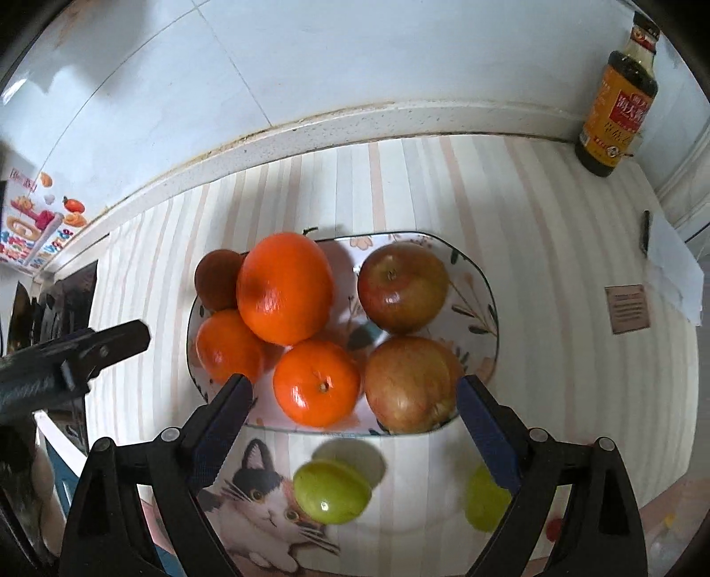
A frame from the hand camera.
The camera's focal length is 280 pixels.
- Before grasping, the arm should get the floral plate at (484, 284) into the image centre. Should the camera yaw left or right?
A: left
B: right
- B: right
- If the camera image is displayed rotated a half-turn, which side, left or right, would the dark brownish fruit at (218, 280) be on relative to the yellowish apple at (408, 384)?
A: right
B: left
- A: right
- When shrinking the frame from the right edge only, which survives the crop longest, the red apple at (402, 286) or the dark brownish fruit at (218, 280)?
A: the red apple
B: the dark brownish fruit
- B: the dark brownish fruit
